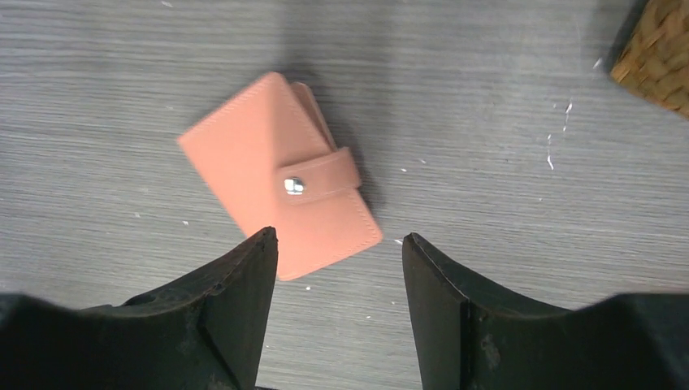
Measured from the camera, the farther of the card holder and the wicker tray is the card holder.
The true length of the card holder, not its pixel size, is 106 mm.
